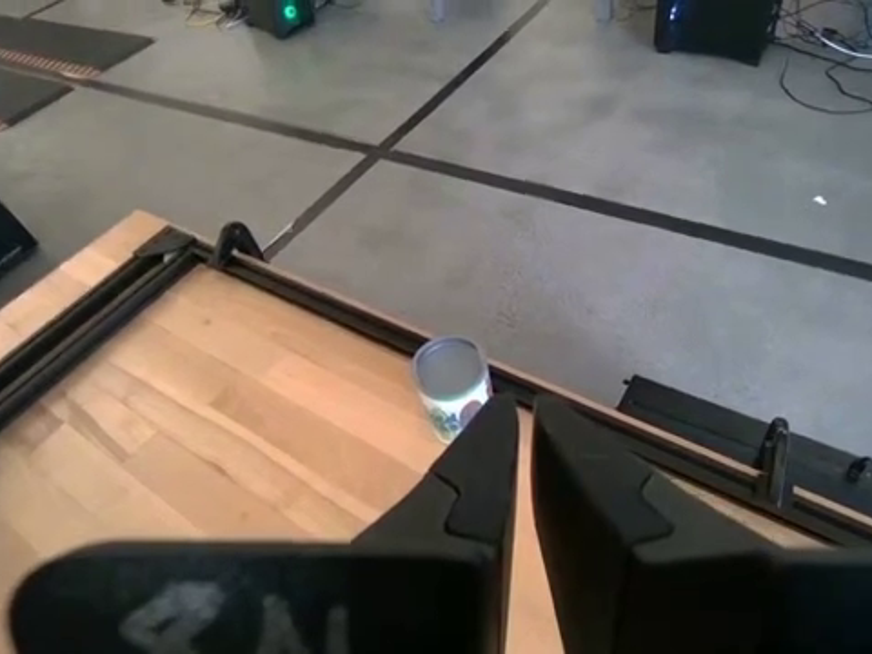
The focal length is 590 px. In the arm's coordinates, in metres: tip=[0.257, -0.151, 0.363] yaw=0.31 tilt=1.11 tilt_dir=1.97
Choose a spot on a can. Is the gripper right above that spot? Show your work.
Can: at (449, 366)
Spot straight below the gripper: below the image
Offset right in the image ≈ -0.079 m
Offset up in the image ≈ 0.249 m
Image right, in the arm's axes = (cos(yaw), sin(yaw)) = (cos(0.31), sin(0.31)) = (0.952, 0.305)
Image up, in the arm's axes = (-sin(yaw), cos(yaw)) = (-0.305, 0.952)
Move = offset right × image right + offset up × image up = -0.079 × (0.952, 0.305) + 0.249 × (-0.305, 0.952) = (-0.151, 0.213) m
New position = tip + move = (0.257, -0.151) + (-0.151, 0.213) = (0.106, 0.062) m
Length of the move = √((-0.151)² + 0.213²) = 0.261 m
Lined up (within 0.02 m)? 0.261 ≥ 0.02, so no
